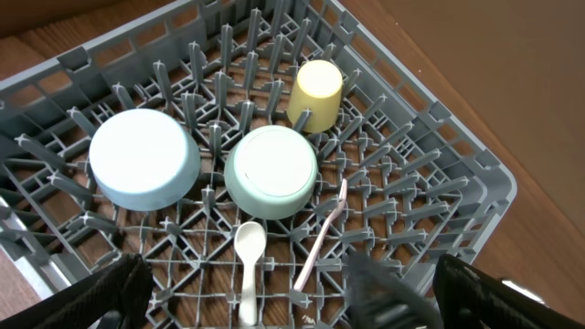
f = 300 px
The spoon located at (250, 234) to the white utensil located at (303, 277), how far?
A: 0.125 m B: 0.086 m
B
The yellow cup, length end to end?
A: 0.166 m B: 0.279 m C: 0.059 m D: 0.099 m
D
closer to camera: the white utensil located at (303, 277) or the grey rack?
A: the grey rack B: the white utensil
B
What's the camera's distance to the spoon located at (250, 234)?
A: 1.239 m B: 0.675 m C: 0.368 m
C
